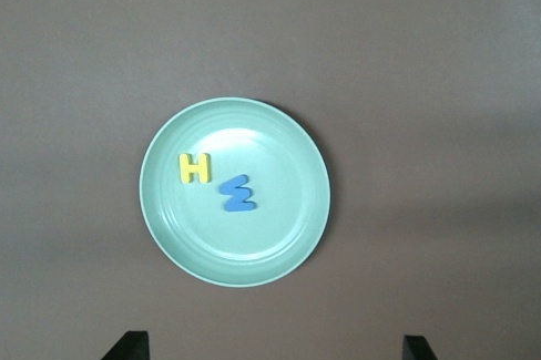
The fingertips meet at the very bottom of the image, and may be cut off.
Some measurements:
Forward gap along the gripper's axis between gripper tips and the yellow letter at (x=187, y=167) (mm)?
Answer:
Along the tool axis, the yellow letter at (x=187, y=167) sits beyond the tool tip by 298 mm.
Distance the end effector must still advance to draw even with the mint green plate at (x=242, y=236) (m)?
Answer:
Counting only the direction the gripper points, the mint green plate at (x=242, y=236) is ahead of the jaw tips by 0.307 m.
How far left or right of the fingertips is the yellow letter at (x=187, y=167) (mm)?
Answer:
The side-to-side move that centers the gripper on the yellow letter at (x=187, y=167) is 113 mm to the left.
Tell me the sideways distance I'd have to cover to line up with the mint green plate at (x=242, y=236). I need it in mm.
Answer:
The side offset from the fingertips to the mint green plate at (x=242, y=236) works out to 58 mm to the left.
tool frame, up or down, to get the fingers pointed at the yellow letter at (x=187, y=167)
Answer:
For pointing at the yellow letter at (x=187, y=167), the required vertical shift in the tool frame is up.
